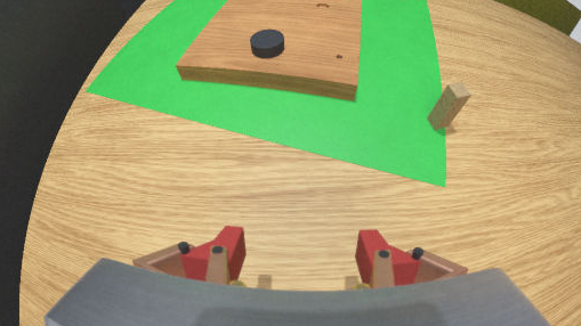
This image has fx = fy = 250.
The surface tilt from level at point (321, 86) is 89°.
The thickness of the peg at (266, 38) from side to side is 3.8 centimetres.
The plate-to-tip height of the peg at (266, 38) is 1.5 centimetres.
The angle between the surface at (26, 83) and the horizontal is 90°.
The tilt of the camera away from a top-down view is 27°.
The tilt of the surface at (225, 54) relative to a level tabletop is 0°.
